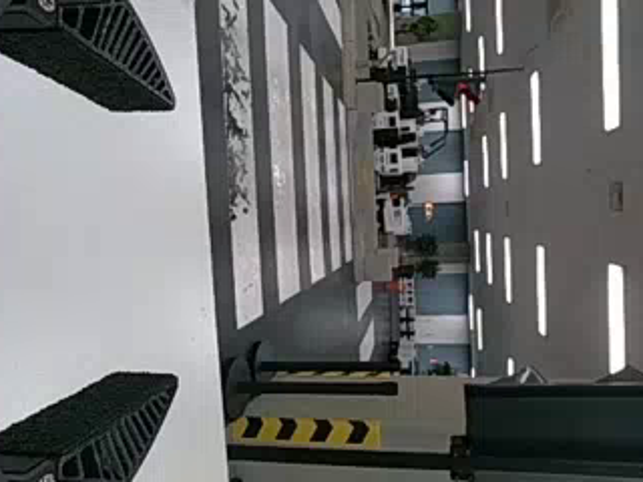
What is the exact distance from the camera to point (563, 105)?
488.1cm

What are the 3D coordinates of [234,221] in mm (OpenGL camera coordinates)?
(-492, 109, -2497)

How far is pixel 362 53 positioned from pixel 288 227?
4698 mm

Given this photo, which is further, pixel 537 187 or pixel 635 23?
pixel 537 187

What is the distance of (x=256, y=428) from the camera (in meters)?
2.337

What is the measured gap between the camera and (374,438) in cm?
216.9

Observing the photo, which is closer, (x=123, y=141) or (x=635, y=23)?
(x=123, y=141)

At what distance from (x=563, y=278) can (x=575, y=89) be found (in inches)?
84.21

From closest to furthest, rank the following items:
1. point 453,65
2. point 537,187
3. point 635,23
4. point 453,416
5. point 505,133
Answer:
point 453,416 → point 635,23 → point 537,187 → point 505,133 → point 453,65

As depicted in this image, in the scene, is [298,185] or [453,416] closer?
[453,416]

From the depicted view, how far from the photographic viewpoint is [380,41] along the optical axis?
31.452ft

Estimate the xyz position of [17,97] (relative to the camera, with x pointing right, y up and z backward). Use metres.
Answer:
(-0.230, 0.109, -0.337)

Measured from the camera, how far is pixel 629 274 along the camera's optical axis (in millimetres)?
3378

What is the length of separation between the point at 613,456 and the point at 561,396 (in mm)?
213

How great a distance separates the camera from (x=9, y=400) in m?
0.322

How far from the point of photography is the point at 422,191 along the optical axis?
1153.3cm

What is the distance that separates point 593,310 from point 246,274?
3.501 metres

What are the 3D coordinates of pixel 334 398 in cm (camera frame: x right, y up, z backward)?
(7.9, -93.2, -257.6)

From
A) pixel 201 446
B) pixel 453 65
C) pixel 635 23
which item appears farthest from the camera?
pixel 453 65

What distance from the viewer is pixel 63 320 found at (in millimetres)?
372

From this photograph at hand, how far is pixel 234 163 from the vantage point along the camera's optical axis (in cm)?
252.6

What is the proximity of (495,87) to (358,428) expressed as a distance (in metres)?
8.180

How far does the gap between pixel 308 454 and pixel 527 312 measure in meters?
6.314
